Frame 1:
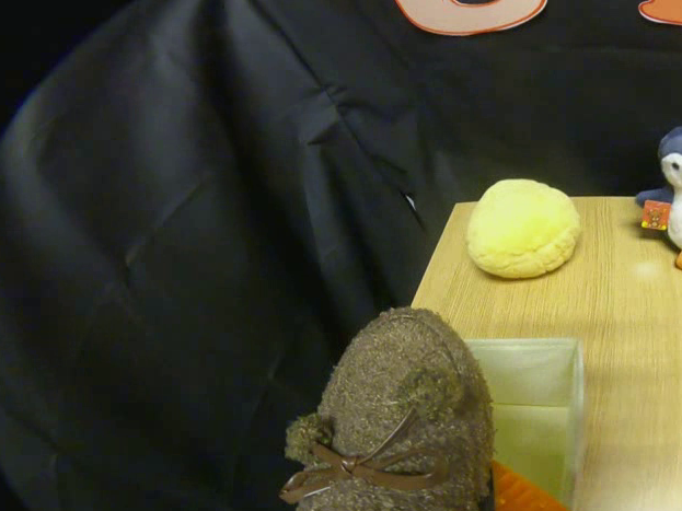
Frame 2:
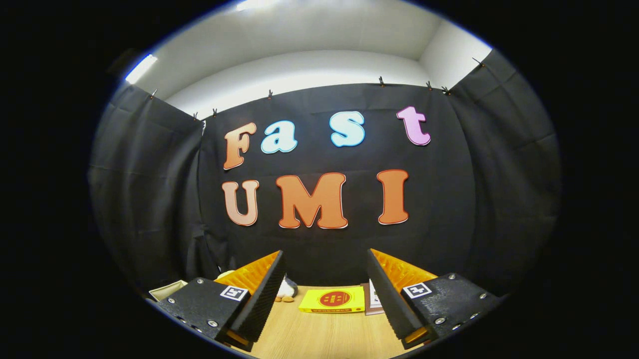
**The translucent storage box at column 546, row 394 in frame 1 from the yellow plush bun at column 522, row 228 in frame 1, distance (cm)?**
About 24.9 cm

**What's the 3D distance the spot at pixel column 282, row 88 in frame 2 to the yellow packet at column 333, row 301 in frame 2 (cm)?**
About 146.2 cm

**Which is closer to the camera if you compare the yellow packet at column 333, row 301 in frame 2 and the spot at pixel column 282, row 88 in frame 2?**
The yellow packet at column 333, row 301 in frame 2

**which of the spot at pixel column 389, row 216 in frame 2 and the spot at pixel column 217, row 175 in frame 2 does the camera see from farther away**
The spot at pixel column 217, row 175 in frame 2

